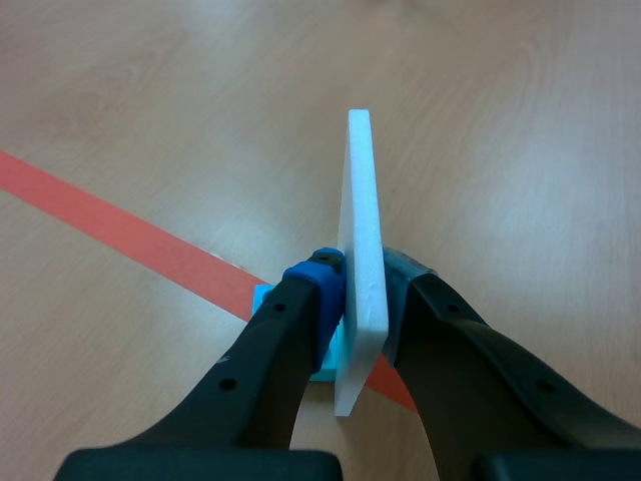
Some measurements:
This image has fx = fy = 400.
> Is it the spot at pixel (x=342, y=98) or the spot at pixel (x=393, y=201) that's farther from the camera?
spot at pixel (x=342, y=98)
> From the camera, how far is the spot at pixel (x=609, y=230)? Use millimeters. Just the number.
189
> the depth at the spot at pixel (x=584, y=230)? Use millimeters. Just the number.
189
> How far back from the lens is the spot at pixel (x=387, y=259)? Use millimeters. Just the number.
110
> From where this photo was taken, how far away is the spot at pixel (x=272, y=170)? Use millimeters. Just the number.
212
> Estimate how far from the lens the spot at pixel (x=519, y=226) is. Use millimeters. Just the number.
191
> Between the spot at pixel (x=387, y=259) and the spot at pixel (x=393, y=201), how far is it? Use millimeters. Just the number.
96
